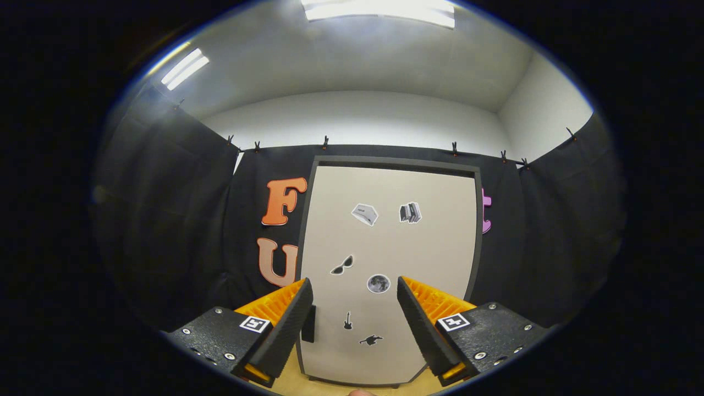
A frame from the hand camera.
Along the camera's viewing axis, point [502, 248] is 66.9 cm out.
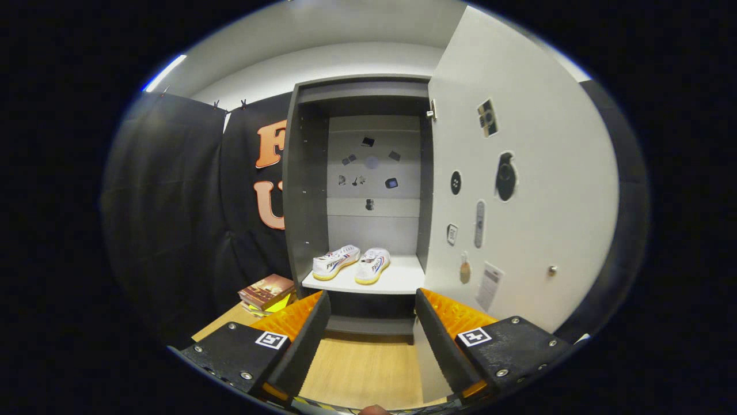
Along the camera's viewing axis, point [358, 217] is 70.5 cm out.
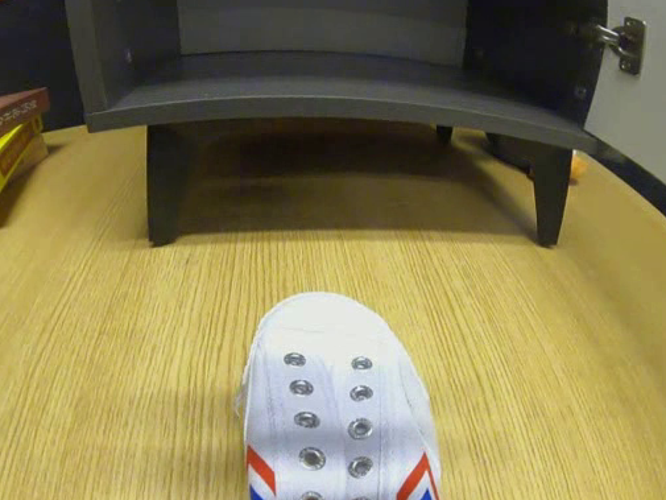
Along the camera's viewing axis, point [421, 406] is 15.4 cm out.
